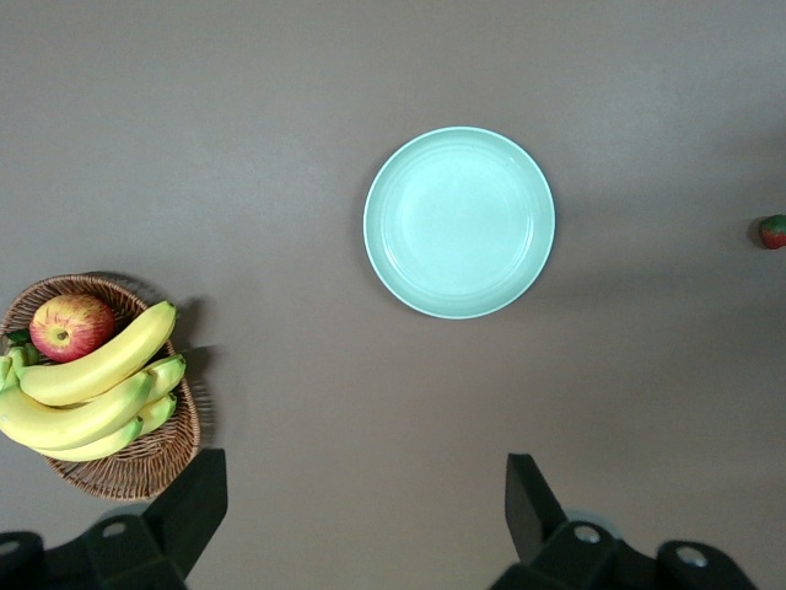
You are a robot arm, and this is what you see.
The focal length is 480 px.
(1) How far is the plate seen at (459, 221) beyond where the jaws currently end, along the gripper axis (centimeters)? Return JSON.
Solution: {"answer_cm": 36.0}
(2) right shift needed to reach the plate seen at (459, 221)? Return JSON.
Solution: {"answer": true}
